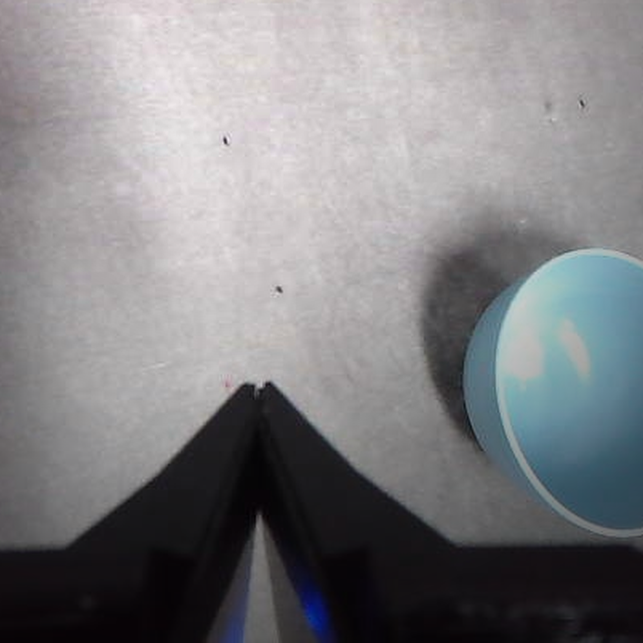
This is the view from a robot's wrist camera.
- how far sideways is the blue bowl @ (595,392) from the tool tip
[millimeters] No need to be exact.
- Right: 168 millimetres.
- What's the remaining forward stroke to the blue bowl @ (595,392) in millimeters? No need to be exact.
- ~213 millimetres.
